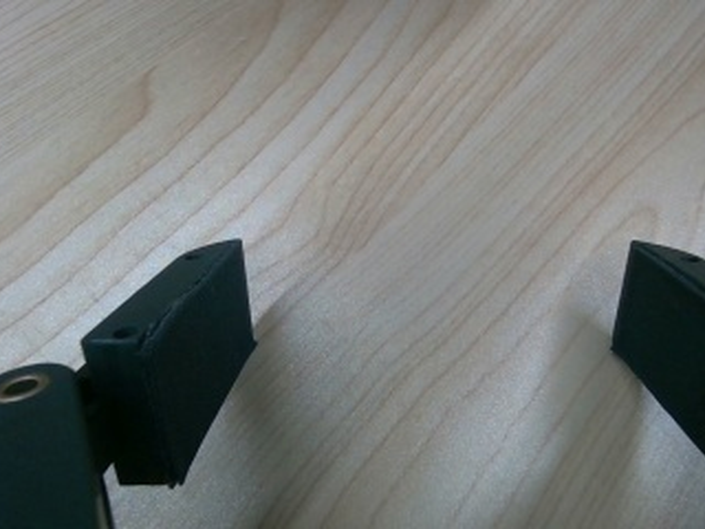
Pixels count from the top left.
What's the depth to the surface at (492, 281) (m)? -> 0.106
Which is farther from the spot the photo was taken from, the surface at (179, 102) or the surface at (503, 474)? -> surface at (179, 102)
which of the surface at (322, 247) and the surface at (27, 82) does the camera see from farther away -> surface at (27, 82)
What's the straight distance from the surface at (223, 124) over to the surface at (492, 281) (m)? -> 0.082
what is distance of the surface at (223, 124) to the camera
[m] -> 0.132
